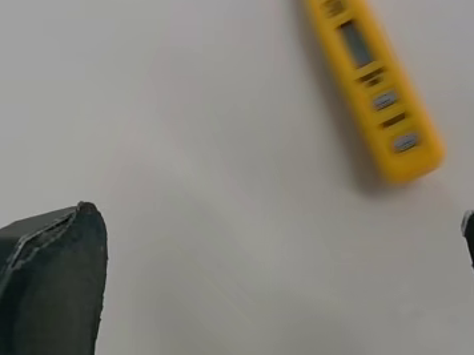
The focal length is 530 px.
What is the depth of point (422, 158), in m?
0.148
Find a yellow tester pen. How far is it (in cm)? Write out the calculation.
Pixel: (393, 120)
Endpoints: (331, 66), (386, 38)
Apparent span = √((386 − 331)² + (66 − 38)²) = 62 px
Actual span ≈ 1.9 cm
Depth = focal length × actual span / apparent span = 530 × 1.9 / 62 = 16.2 cm
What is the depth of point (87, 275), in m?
0.087
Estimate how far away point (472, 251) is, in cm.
9.7
